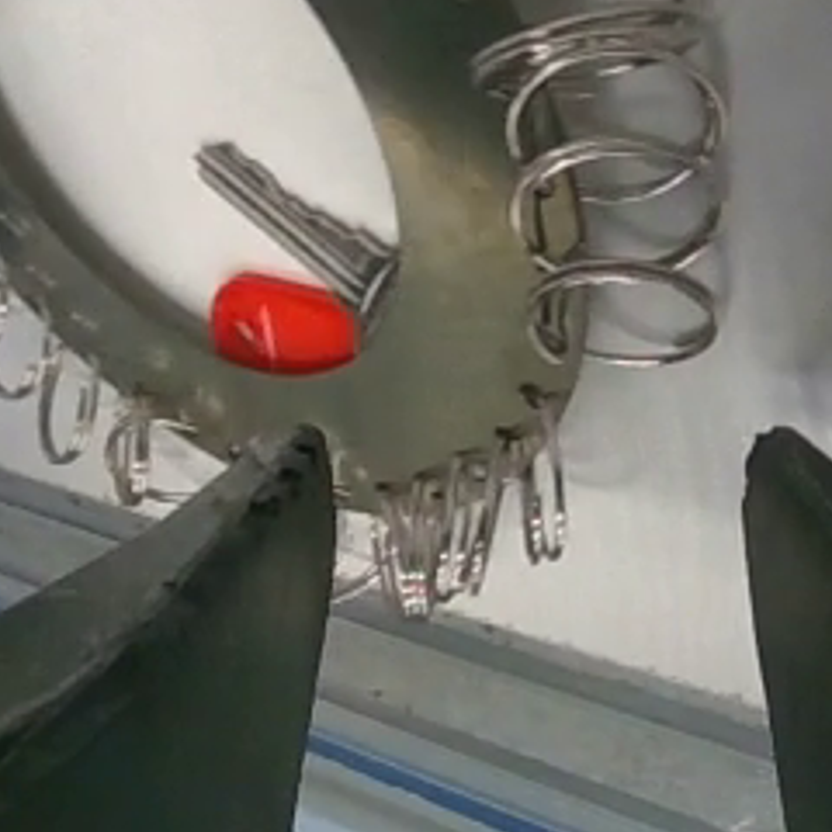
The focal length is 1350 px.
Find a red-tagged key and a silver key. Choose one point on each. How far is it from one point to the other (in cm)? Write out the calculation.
Red-tagged key: pixel (282, 327), depth ≈ 20.2 cm
Silver key: pixel (351, 258), depth ≈ 18.7 cm
Difference in the image plane ≈ 1.6 cm
Depth difference = 20.2 - 18.7 = 1.5 cm
Total distance = √(difference in the image plane² + depth difference²) = √(1.6² + 1.5²) = 2.2 cm
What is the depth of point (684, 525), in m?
0.18
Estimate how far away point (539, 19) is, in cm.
14.6
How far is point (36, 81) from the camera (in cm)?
20.6
